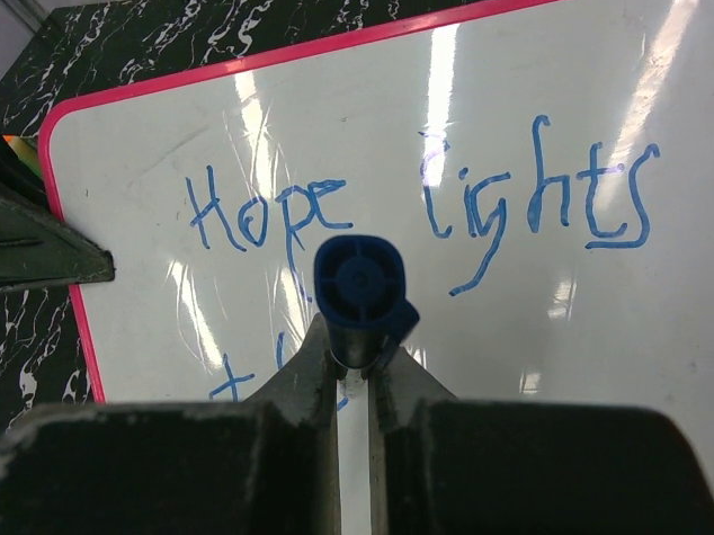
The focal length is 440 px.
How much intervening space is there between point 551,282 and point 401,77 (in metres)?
0.108

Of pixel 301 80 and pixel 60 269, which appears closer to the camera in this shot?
pixel 301 80

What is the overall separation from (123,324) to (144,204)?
2.59 inches

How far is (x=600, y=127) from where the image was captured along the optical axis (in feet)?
0.575

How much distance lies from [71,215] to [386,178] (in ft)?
0.546

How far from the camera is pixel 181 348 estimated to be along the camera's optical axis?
8.97 inches

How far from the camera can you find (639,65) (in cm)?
16.9

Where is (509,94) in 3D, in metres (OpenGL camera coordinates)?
(0.063, 0.071, -0.180)

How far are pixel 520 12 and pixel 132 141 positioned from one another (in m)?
0.185

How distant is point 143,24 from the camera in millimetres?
595

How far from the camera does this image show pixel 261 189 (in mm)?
208

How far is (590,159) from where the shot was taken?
0.583ft

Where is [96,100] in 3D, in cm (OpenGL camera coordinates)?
(-12.8, 8.2, -21.7)

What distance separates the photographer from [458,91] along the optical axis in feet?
0.605

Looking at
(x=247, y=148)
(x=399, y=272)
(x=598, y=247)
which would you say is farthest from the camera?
(x=247, y=148)

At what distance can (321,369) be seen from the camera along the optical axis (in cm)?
9.4

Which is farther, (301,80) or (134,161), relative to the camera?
(134,161)

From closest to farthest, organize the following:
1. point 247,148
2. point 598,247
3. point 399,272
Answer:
point 399,272
point 598,247
point 247,148

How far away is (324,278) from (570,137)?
0.157 metres

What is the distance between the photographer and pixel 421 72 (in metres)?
0.186

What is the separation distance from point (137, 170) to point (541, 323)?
0.204m

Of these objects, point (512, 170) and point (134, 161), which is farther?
point (134, 161)

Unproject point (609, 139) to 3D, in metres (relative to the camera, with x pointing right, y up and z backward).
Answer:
(0.102, 0.052, -0.175)
